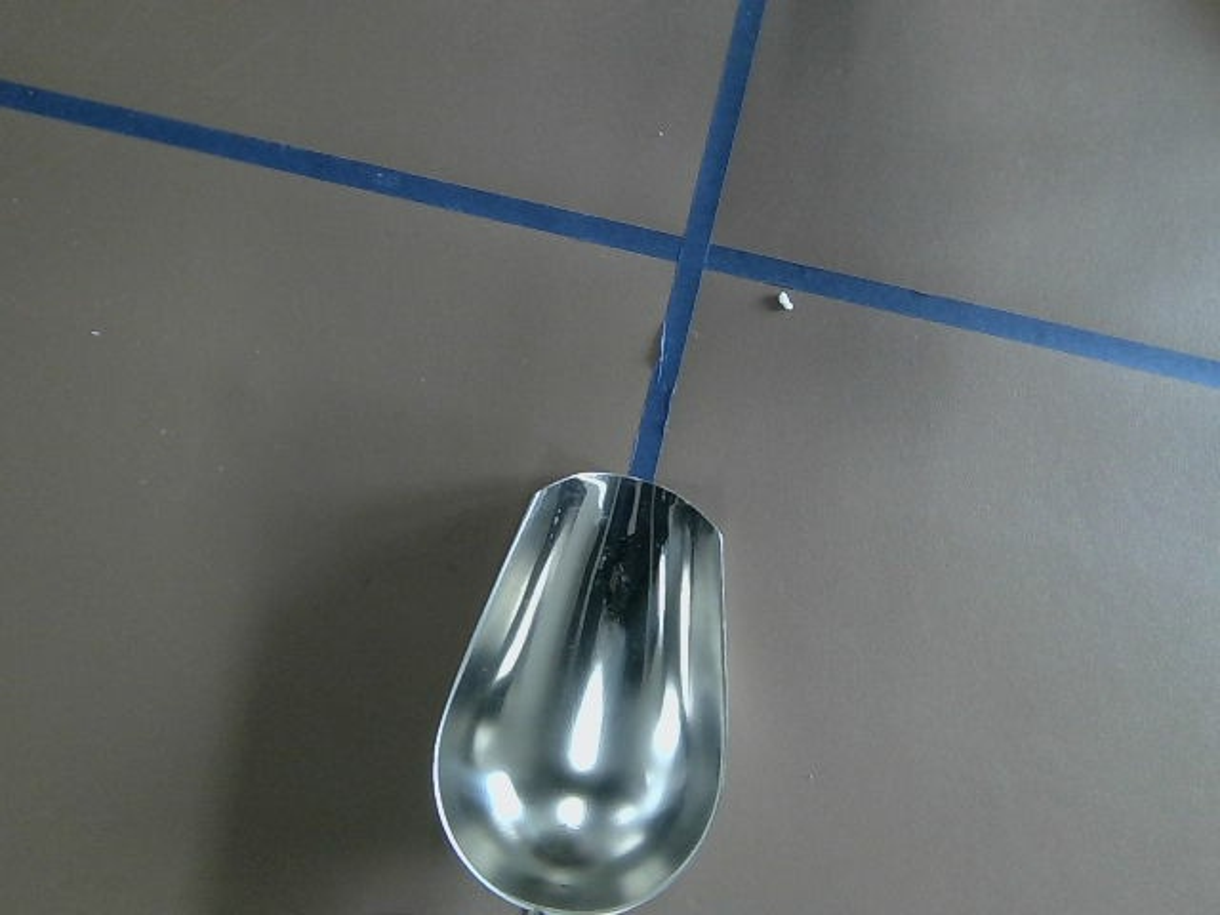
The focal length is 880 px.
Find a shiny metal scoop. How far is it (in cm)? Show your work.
Location: (578, 767)
Opposite edges: (467, 655), (722, 740)
Apparent span = √((722 − 467)² + (740 − 655)²) = 269 px
Physical span ≈ 9.6 cm
Depth = focal length × physical span / apparent span = 880 × 9.6 / 269 = 31.4 cm
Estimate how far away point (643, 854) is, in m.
0.307
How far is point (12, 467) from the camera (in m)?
0.334
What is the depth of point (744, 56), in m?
0.342
